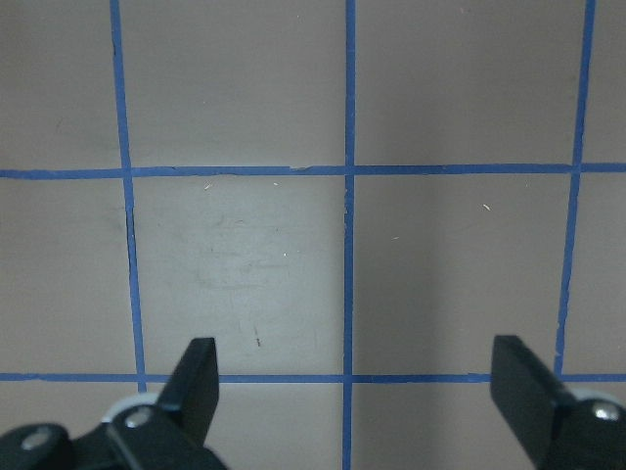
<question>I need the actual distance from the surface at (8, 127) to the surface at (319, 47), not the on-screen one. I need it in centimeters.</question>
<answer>34.2 cm</answer>
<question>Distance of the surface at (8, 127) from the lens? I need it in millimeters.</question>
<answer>486 mm</answer>
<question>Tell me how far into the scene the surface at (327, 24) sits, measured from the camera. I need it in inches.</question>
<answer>18.2 in</answer>
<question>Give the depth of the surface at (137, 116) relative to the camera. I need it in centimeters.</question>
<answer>48.2 cm</answer>
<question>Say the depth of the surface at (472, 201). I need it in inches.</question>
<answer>19.4 in</answer>
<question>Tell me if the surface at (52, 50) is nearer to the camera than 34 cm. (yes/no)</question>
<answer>No</answer>
